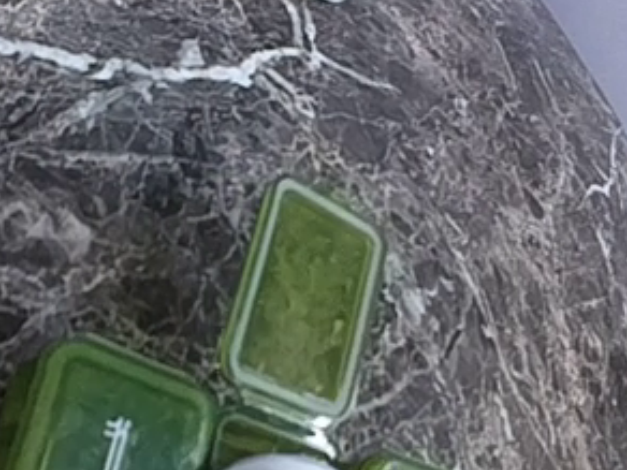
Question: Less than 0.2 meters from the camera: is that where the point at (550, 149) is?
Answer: no

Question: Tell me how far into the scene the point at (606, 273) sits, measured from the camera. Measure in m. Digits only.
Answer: 0.362

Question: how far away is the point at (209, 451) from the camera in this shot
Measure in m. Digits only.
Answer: 0.110

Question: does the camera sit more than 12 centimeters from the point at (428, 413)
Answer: yes

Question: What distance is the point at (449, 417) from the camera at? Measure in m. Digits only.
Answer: 0.204

